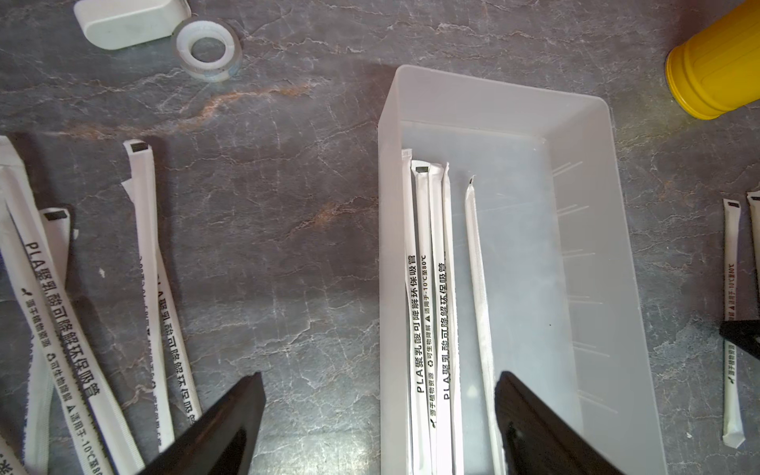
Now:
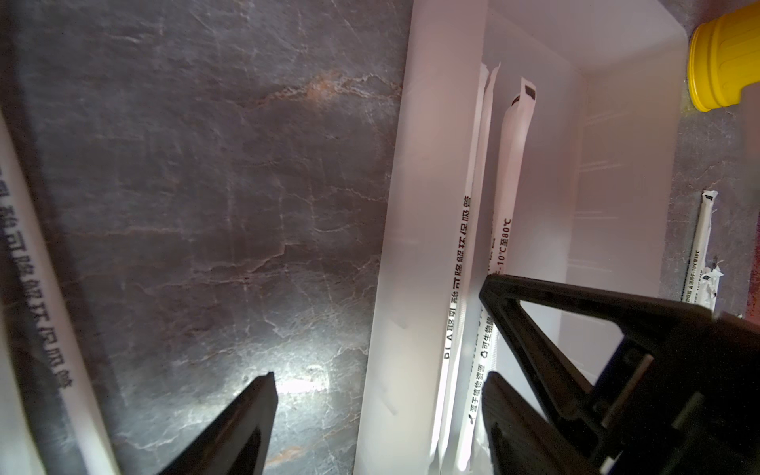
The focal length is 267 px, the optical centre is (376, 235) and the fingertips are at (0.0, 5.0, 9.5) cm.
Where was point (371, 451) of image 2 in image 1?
out of view
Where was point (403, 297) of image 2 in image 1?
[390, 350]
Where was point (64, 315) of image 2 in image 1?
[192, 381]
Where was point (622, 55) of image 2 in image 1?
[560, 121]
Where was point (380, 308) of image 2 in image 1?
[382, 360]
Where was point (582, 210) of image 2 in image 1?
[567, 250]
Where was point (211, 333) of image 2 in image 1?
[268, 388]
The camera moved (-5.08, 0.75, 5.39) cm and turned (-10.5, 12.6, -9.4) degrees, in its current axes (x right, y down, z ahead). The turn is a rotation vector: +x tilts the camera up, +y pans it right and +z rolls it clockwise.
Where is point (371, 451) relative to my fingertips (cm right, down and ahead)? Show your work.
In image 1: out of view, so can't triangulate
Depth by eye: about 13.2 cm
Right of the camera: about -0.2 cm
Down from the camera: about 10.0 cm
From the fingertips = (right, down, depth) - fingertips = (-0.2, 10.0, 13.2) - (0.0, 5.0, 9.5) = (-0.2, 5.0, 3.7) cm
Between the fingers? no
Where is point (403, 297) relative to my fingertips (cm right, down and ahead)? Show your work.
In image 1: (390, 350)
Lens distortion: small
With the camera's turn undone = (390, 350) rotated by (10.5, -12.6, 9.4) degrees = (317, 293)
Shift in x = 317 - 403 = -86 px
Pixels from centre = 317 - 376 = -59 px
Depth = (focal length * move right - pixels from centre * move ahead) / shift = (267 * (-5.08) - (-59) * 5.39) / (-86) = (-1356.36 - (-318.01)) / (-86) = -1038.35 / (-86) = 12.1 cm
Right of the camera: about 1.2 cm
Down from the camera: about 2.6 cm
From the fingertips = (right, down, depth) - fingertips = (1.2, 2.6, 12.1) - (0.0, 5.0, 9.5) = (1.2, -2.4, 2.6) cm
Between the fingers? no
